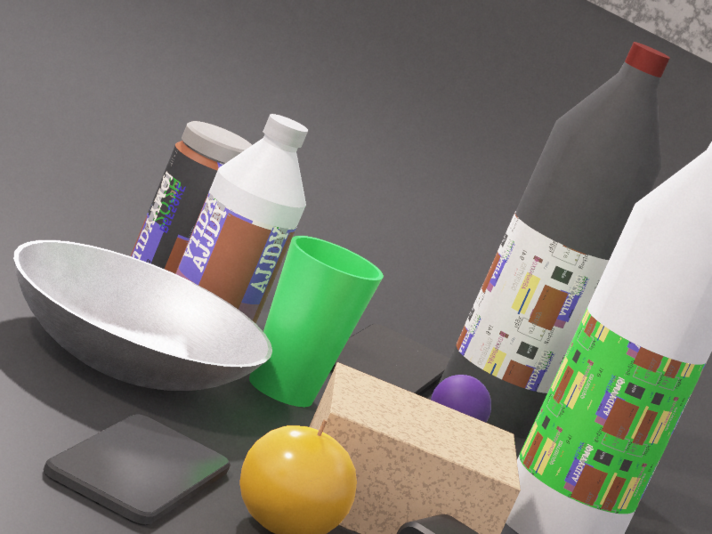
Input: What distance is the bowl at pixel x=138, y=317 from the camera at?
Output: About 157cm.
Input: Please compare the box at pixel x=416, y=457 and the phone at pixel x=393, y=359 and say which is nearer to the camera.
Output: The box is nearer the lens.
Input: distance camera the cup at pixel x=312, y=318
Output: Looks like 154cm.
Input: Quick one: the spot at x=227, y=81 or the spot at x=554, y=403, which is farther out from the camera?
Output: It's the spot at x=227, y=81.
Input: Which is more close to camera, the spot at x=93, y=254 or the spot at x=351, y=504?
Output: Going with the spot at x=351, y=504.
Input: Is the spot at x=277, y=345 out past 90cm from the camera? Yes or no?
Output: yes
